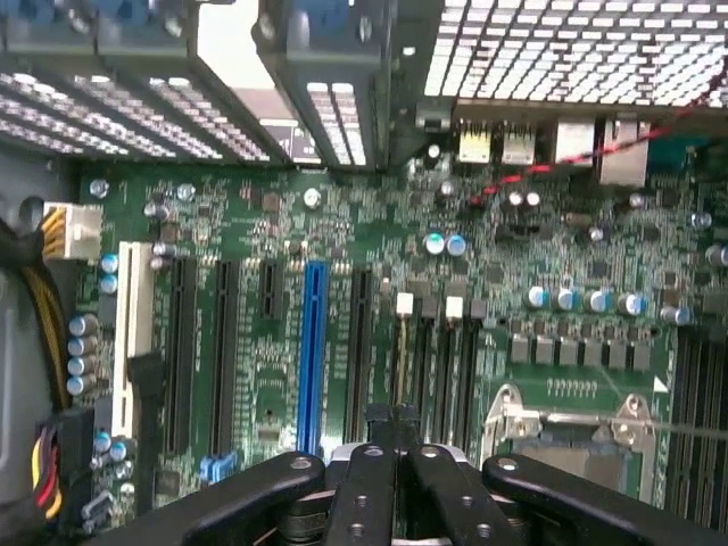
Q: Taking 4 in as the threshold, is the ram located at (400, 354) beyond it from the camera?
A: yes
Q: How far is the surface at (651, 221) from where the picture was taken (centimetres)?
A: about 19 cm
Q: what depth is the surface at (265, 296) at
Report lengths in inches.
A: about 8 in
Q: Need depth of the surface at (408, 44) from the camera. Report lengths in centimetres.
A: about 12 cm
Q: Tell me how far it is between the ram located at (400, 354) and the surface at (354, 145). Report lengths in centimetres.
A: about 9 cm
